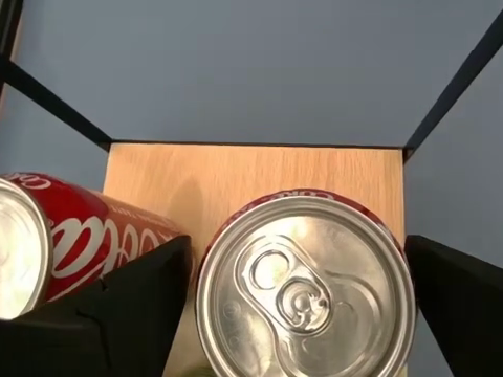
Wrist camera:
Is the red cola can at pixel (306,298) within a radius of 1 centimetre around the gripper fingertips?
nope

